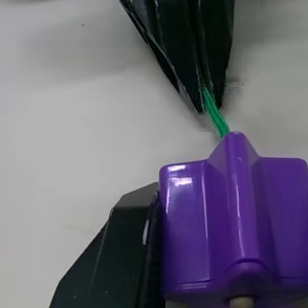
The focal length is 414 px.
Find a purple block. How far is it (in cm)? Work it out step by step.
Location: (240, 223)
Edge pixels: (238, 132), (244, 295)
Size in the image = sqrt((244 - 238)^2 + (295 - 132)^2) = 163 px
True size: about 3.1 cm
Depth = focal length * true size / size in the image = 414 * 3.1 / 163 = 7.9 cm
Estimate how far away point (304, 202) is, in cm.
8.3
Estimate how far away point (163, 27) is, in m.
0.11
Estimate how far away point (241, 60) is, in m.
0.12
